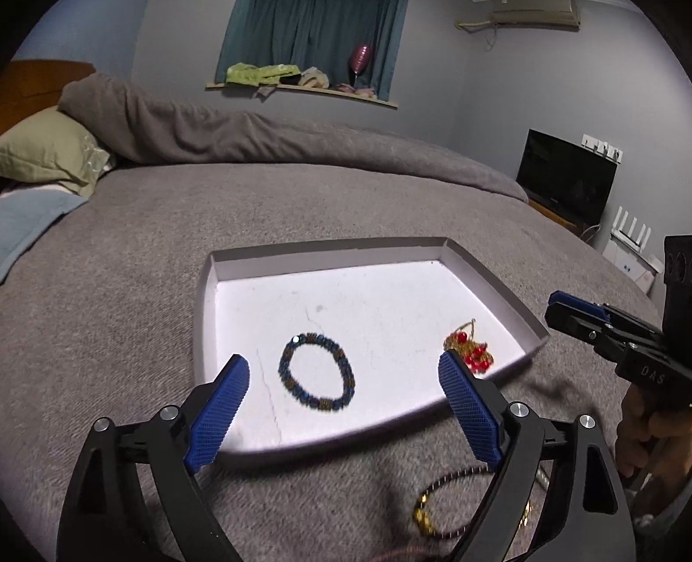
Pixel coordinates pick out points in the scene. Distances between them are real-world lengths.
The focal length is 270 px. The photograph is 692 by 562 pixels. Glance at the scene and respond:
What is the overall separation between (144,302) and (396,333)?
0.798ft

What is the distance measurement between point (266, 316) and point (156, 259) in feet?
0.568

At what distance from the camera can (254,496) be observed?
0.354 ft

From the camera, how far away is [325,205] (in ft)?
1.576

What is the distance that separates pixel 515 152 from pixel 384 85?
125.5 cm

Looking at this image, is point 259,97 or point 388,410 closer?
point 388,410

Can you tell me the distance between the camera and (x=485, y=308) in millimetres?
285

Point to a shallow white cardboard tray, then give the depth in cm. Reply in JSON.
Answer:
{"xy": [499, 284], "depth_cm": 27.4}

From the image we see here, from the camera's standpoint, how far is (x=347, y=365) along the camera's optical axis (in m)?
0.197

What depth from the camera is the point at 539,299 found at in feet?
1.038

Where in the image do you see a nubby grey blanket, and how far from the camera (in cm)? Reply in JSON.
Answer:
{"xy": [126, 302], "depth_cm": 20.1}

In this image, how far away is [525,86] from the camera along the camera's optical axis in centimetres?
137.9

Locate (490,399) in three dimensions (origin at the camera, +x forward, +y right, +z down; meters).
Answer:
(0.074, 0.048, 0.039)

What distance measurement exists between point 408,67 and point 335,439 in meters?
2.702

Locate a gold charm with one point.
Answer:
[423, 519]

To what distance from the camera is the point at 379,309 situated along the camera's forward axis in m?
0.260

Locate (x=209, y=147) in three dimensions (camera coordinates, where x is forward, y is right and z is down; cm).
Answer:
(63.2, -38.8, -38.3)

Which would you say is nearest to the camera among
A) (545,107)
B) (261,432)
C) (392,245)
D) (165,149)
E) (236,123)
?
(261,432)

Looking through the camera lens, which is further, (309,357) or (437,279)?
(437,279)

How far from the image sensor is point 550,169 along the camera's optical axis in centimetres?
129.1
